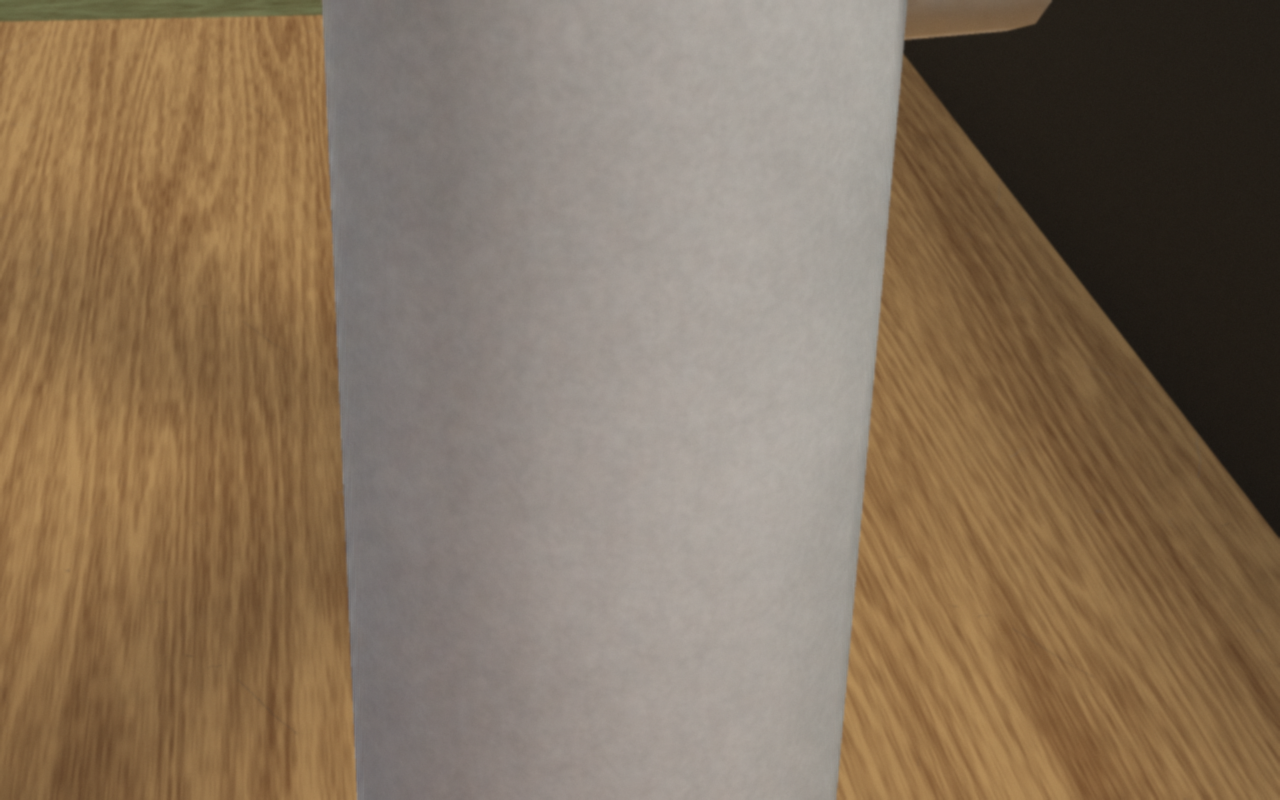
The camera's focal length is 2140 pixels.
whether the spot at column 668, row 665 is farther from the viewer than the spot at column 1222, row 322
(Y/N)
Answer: N
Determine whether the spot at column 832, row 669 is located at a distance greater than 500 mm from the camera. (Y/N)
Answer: N
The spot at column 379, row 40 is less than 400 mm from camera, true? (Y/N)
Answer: Y
